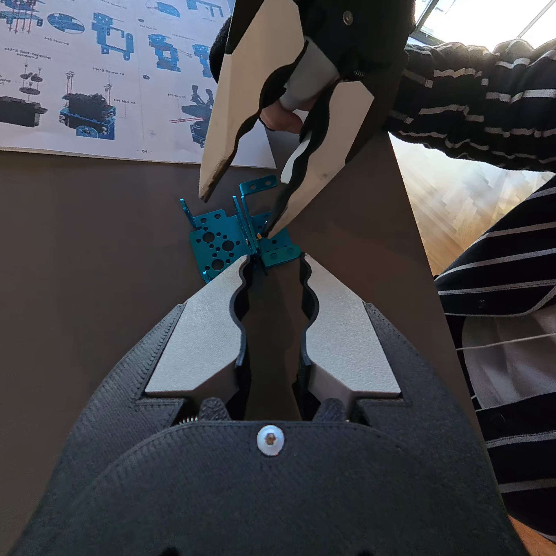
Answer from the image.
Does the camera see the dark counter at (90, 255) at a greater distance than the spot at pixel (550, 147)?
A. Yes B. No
B
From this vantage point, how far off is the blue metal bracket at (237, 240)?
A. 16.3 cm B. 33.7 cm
A
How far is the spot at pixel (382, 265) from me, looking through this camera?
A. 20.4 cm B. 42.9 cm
A
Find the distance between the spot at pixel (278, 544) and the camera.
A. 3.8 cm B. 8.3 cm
A
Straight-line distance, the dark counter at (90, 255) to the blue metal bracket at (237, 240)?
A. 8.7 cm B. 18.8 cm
A
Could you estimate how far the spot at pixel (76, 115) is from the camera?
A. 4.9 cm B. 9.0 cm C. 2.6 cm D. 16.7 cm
D
